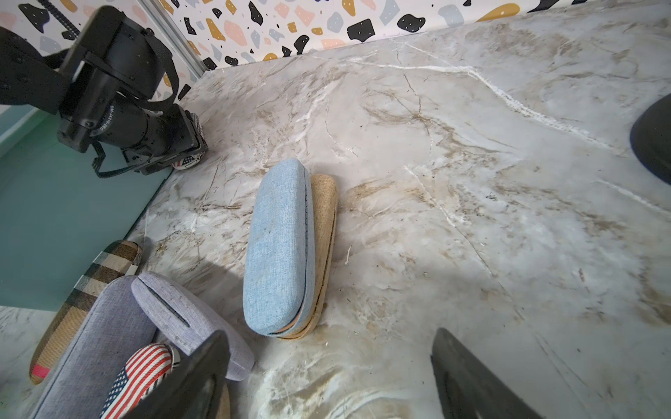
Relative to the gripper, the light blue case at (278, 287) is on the left.
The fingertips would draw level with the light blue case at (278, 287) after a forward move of 0.066m.
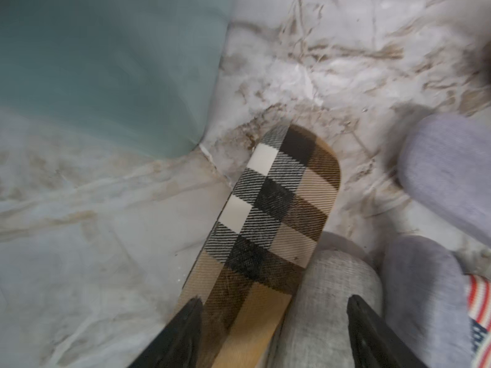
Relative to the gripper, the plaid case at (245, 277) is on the left.
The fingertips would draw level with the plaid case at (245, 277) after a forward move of 0.018m.
